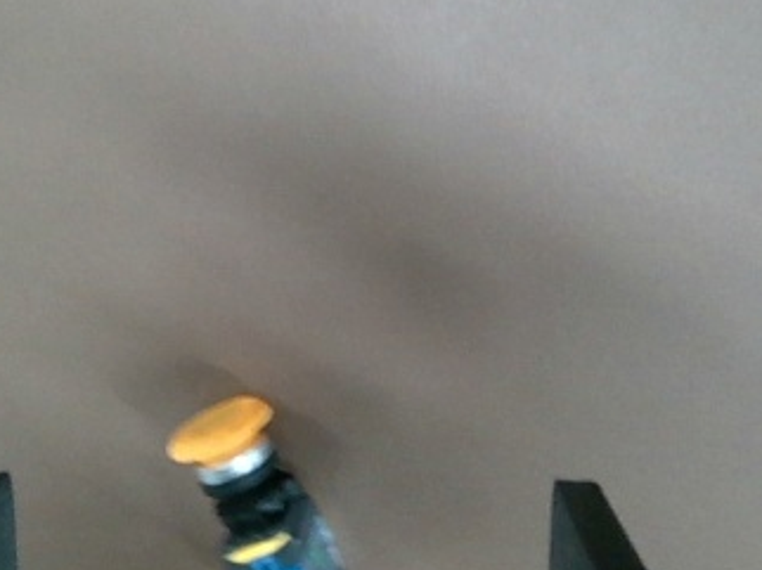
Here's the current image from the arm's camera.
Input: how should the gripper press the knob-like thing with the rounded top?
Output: gently, straight down on the cap
Input: Should the TCP slide left or right to align with the button @ [254, 507]?
Output: left
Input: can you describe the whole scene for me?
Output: a plain grey-brown surface fills most of the view, with soft shadows across it. near the bottom left there's an orange mushroom-shaped cap on a silver collar and a dark body, with a bit of yellow and blue below it. dark shapes that look like gripper fingers poke in at the bottom right and the left edge, and the picture is a bit blurry.
Input: Tell me the along-axis distance from the gripper's tips to the button @ [254, 507]. (Unit: centimeters) Round it.
Output: around 15 centimetres
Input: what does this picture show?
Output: a blurry view of an orange mushroom-shaped button on a dark body against a plain greyish surface, with dark gripper tips at the edges.
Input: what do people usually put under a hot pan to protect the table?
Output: a trivet or heatproof mat
